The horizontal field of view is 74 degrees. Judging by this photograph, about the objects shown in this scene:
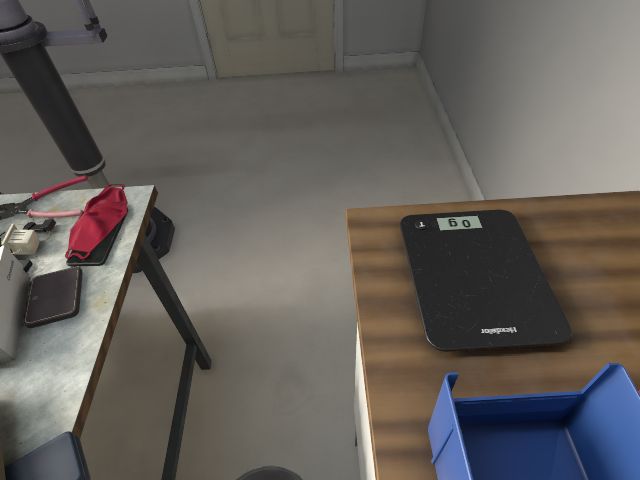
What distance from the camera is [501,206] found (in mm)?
655

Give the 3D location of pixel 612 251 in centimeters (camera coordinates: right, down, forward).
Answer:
(40.7, 1.6, 58.7)

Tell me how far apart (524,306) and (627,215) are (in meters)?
0.268

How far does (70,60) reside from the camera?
2.699 meters

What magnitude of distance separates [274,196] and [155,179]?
25.28 inches

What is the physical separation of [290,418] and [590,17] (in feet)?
4.566

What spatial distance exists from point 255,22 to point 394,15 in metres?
0.852

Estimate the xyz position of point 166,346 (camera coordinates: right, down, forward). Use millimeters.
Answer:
(-553, 384, 1518)

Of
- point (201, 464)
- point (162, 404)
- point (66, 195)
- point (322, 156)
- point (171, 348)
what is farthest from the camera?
point (322, 156)

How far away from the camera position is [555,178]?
4.147ft

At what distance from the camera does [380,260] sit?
1.952ft

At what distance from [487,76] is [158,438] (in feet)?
5.864

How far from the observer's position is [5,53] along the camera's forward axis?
46.57 inches

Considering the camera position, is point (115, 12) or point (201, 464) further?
point (115, 12)

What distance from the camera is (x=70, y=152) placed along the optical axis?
143.4 centimetres

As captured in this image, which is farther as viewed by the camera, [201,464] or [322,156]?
[322,156]

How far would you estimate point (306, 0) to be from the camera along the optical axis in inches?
98.45

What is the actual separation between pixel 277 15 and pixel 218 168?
1091 mm

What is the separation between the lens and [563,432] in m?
0.430

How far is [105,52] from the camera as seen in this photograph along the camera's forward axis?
2670 mm

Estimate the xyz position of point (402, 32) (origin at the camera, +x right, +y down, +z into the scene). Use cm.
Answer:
(52.0, -130.8, 265.6)

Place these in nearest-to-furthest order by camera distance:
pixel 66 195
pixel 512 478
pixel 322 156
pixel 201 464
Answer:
pixel 512 478 < pixel 66 195 < pixel 201 464 < pixel 322 156
